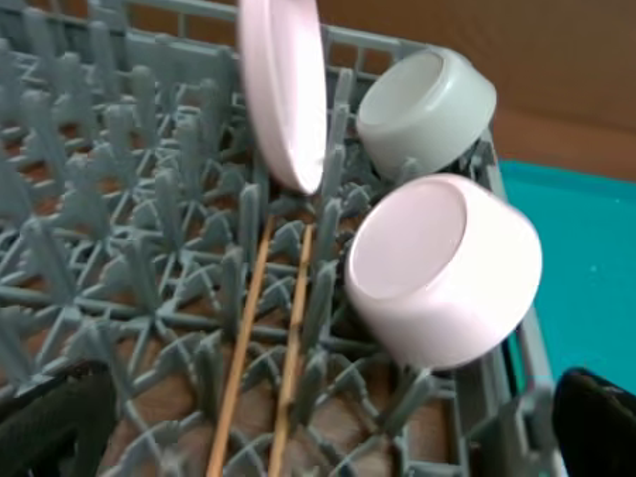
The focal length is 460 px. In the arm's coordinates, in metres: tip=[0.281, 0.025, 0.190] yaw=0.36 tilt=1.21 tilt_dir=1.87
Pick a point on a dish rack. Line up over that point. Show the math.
Dish rack: pixel (83, 196)
Spot straight below the gripper: below the picture
Gap right in the picture ~ -0.146 m
Gap up in the picture ~ 0.178 m
Picture right, in the arm's axes = (cos(yaw), sin(yaw)) = (cos(0.36), sin(0.36)) = (0.936, 0.352)
Picture up, in the arm's axes = (-sin(yaw), cos(yaw)) = (-0.352, 0.936)
Move = gap right * picture right + gap up * picture up = -0.146 * (0.936, 0.352) + 0.178 * (-0.352, 0.936) = (-0.199, 0.115) m
Goal = tip + move = (0.281, 0.025) + (-0.199, 0.115) = (0.082, 0.140) m
Distance to move = sqrt((-0.199)**2 + 0.115**2) = 0.230 m
Lined up to begin with (within 0.02 m)? 0.230 >= 0.02, so no
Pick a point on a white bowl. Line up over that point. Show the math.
White bowl: pixel (443, 264)
Spot straight below the gripper: below the picture
Gap right in the picture ~ 0.068 m
Gap up in the picture ~ 0.102 m
Picture right, in the arm's axes = (cos(yaw), sin(yaw)) = (cos(0.36), sin(0.36)) = (0.936, 0.352)
Picture up, in the arm's axes = (-sin(yaw), cos(yaw)) = (-0.352, 0.936)
Move = gap right * picture right + gap up * picture up = 0.068 * (0.936, 0.352) + 0.102 * (-0.352, 0.936) = (0.028, 0.119) m
Goal = tip + move = (0.281, 0.025) + (0.028, 0.119) = (0.309, 0.144) m
Distance to move = sqrt(0.028**2 + 0.119**2) = 0.122 m
Lined up to begin with (within 0.02 m)? 0.122 >= 0.02, so no
